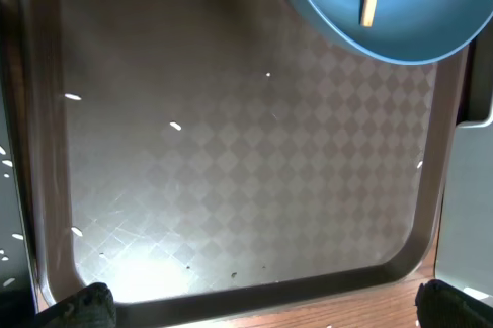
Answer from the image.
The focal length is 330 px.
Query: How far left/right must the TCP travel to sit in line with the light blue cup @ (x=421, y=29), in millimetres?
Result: 112 mm to the right.
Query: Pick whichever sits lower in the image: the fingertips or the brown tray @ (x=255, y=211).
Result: The fingertips.
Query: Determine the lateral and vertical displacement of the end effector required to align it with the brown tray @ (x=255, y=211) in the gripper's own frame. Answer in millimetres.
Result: 5 mm to the left; 47 mm down.
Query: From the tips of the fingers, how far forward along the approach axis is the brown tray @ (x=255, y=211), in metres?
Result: 0.128 m.
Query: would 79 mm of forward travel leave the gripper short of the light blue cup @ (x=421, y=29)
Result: Yes.
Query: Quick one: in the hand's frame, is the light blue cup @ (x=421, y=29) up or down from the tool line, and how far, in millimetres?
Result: 68 mm up.
